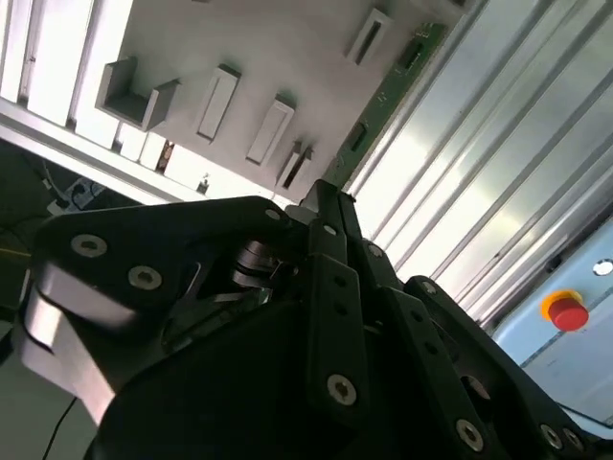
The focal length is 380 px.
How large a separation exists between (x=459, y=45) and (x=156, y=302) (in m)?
0.292

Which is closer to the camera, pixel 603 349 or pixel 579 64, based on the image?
pixel 579 64

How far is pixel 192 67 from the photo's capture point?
28.5cm

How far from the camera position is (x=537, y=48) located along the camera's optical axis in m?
0.278

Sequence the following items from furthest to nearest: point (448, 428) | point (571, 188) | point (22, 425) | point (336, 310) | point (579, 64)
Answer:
point (22, 425)
point (571, 188)
point (579, 64)
point (336, 310)
point (448, 428)

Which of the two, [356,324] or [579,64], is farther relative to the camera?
[579,64]

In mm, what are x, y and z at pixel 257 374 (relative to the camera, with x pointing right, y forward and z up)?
(-9, 69, -27)

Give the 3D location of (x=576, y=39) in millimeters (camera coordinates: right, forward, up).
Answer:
(198, 274, 137)

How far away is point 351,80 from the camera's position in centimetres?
28.6

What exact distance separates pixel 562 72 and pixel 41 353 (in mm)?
355

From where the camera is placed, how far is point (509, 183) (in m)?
0.329

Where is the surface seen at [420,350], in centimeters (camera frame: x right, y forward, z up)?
(2.5, 8.2, -2.7)

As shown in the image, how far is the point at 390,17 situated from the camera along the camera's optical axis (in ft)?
0.871

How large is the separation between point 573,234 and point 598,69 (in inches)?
5.76

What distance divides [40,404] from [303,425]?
1.880 meters

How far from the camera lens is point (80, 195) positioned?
1231mm

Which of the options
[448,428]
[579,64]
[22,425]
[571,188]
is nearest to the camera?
[448,428]

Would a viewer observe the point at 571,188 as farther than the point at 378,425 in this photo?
Yes

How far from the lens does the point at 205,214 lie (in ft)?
0.331

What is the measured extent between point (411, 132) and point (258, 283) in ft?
0.790

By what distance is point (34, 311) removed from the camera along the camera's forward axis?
0.243 feet

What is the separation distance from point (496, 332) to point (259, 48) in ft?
1.124

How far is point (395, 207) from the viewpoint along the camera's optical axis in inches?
13.60
